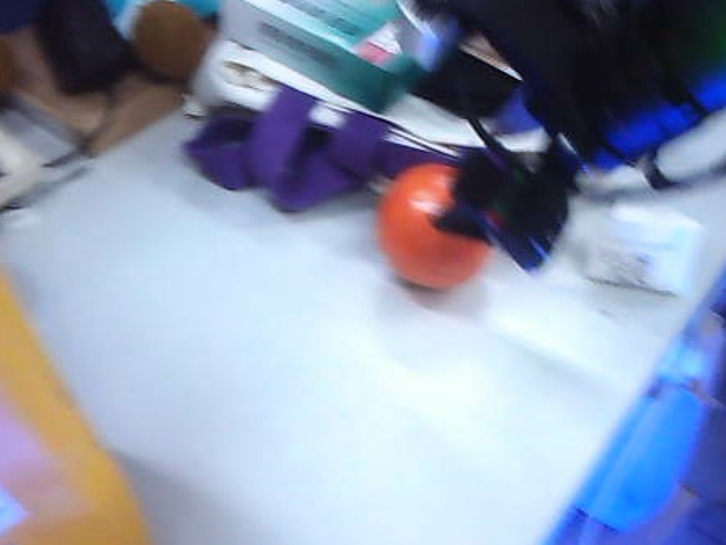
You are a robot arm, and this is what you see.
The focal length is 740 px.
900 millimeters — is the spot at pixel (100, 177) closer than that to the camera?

Yes.

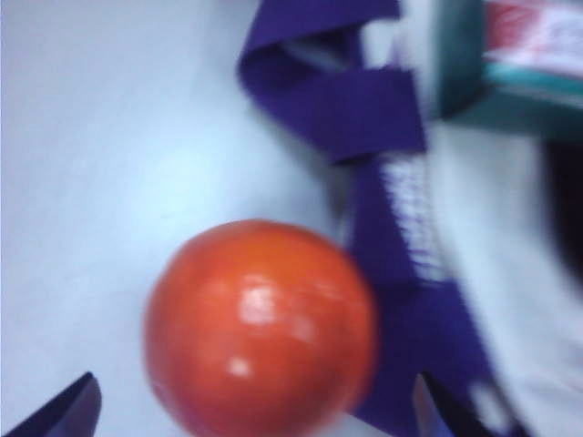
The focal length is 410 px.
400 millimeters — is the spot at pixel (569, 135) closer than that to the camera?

Yes.

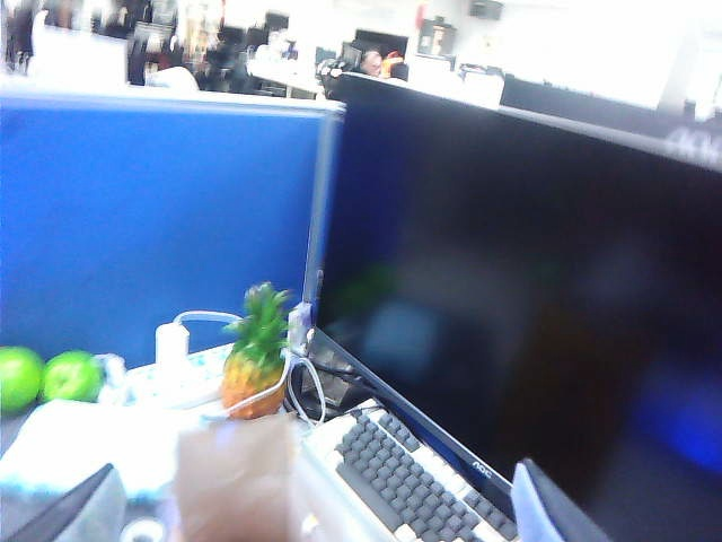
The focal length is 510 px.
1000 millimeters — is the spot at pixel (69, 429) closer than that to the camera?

Yes.

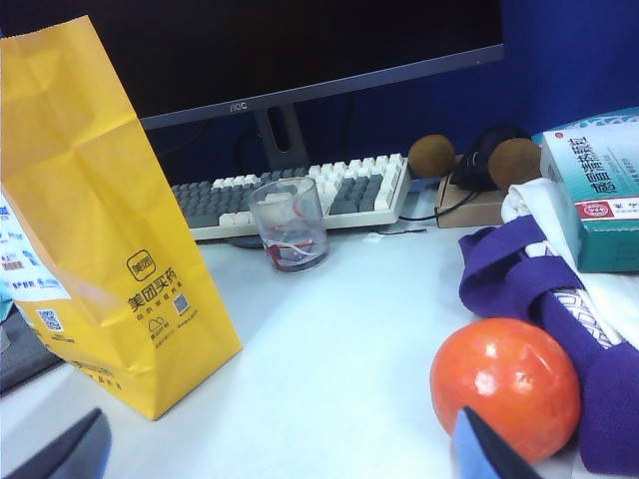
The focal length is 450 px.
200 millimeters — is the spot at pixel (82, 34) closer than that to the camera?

No.

